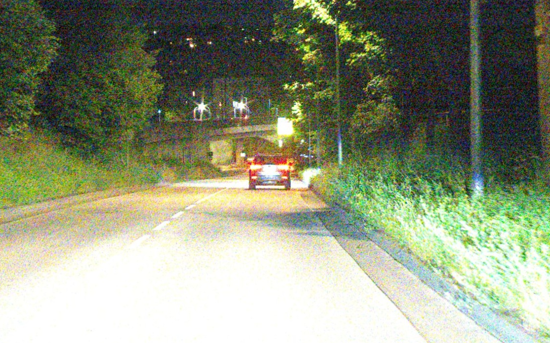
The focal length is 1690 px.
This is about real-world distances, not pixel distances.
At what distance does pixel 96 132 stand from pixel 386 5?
39.0 metres

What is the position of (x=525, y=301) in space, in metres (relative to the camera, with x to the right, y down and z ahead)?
(2.01, 1.04, 13.65)

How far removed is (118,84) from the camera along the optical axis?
7207 cm

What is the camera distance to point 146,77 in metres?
74.7

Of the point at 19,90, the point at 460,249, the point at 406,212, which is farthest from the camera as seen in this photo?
the point at 19,90

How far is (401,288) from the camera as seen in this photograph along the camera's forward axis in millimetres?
18723

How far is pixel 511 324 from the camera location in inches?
529

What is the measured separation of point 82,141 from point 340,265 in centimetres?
5006

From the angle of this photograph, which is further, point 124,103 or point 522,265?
point 124,103

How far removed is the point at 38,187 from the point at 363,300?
2844 cm

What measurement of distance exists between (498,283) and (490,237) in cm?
249

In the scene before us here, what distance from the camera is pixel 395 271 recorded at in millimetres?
21202

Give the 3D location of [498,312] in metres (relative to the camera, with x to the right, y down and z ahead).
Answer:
(1.85, 1.16, 14.07)

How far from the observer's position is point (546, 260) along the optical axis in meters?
14.2

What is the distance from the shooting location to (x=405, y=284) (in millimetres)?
19223

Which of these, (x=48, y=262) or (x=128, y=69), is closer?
(x=48, y=262)

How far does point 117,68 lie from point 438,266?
56.0 metres

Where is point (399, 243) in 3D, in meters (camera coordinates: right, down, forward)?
(1.80, 1.04, 24.61)

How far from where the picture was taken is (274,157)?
72330 millimetres

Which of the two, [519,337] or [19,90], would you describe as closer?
[519,337]

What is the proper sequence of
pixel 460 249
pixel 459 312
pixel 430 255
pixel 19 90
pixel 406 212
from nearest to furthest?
pixel 459 312 < pixel 460 249 < pixel 430 255 < pixel 406 212 < pixel 19 90

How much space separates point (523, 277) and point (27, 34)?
97.4ft

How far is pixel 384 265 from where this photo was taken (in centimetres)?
2218
